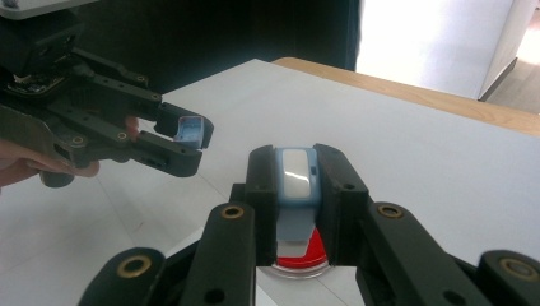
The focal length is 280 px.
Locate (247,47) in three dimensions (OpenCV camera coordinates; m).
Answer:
(-0.101, -0.486, 1.284)

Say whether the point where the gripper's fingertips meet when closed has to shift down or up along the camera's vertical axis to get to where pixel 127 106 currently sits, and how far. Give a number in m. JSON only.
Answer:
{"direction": "up", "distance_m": 0.039}

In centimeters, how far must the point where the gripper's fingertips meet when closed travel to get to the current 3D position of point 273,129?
27.3

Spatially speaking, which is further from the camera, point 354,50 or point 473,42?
point 354,50

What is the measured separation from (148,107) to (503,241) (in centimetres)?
28.6

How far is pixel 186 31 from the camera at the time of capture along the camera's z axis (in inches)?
42.98

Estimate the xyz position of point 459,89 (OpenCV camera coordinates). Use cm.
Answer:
(98.8, -32.7, 143.1)

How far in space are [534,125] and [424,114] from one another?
13.4cm

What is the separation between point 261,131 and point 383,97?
0.645 ft

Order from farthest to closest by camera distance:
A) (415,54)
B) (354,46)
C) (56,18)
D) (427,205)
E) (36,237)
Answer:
(354,46), (415,54), (36,237), (427,205), (56,18)

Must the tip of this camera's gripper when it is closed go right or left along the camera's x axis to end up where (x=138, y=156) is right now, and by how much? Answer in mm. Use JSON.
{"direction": "left", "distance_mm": 90}

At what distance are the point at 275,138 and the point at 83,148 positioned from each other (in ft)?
0.789

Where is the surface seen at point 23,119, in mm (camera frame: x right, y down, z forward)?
(-131, -18, 146)

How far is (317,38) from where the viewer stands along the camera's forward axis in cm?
144.3

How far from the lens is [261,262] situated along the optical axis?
77mm

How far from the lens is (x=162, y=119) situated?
19.7 centimetres

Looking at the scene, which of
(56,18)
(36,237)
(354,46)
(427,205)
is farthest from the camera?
(354,46)

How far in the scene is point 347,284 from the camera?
0.200 m

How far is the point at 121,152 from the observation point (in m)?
0.165

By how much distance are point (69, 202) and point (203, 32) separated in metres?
0.991

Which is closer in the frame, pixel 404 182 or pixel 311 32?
pixel 404 182

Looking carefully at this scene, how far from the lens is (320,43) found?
1452mm

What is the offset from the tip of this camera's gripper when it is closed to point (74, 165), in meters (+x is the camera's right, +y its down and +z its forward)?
(-0.119, 0.001, 0.044)

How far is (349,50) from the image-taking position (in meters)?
1.479

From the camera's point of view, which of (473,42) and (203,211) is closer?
(203,211)

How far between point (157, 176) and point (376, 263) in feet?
1.001

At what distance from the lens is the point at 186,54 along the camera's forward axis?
1124 millimetres
